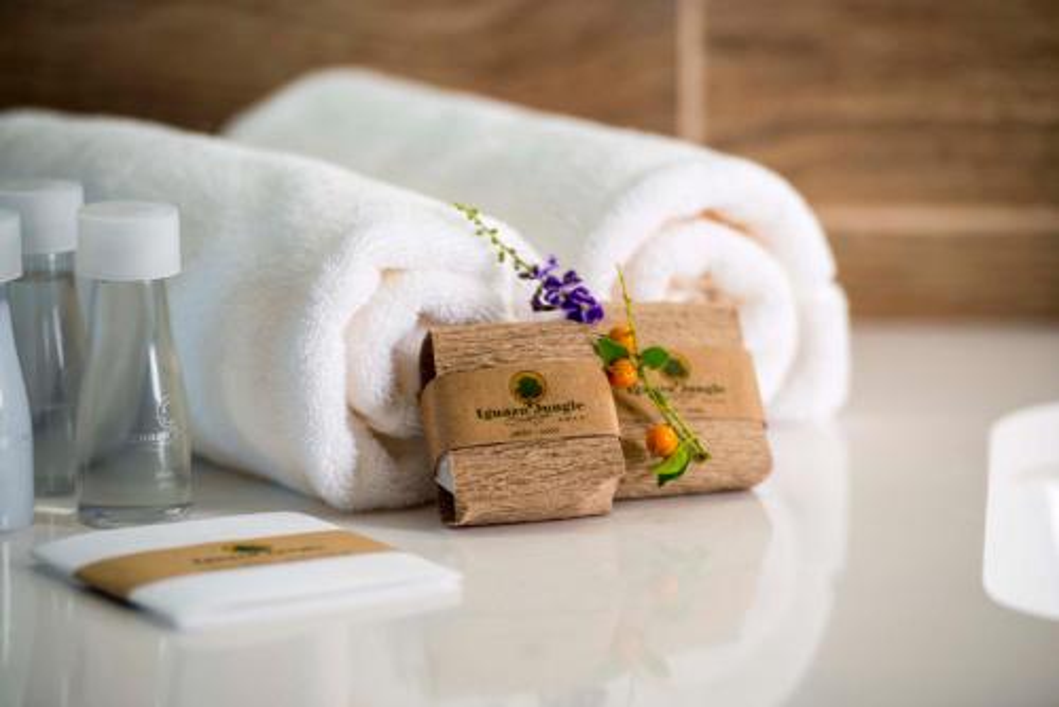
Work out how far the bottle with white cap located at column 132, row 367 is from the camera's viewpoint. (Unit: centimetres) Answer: I'd say 76.7 centimetres.
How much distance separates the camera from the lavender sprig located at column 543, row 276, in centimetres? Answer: About 80.0 centimetres from the camera.
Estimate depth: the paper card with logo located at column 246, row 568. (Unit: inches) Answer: Close to 28.0 inches.
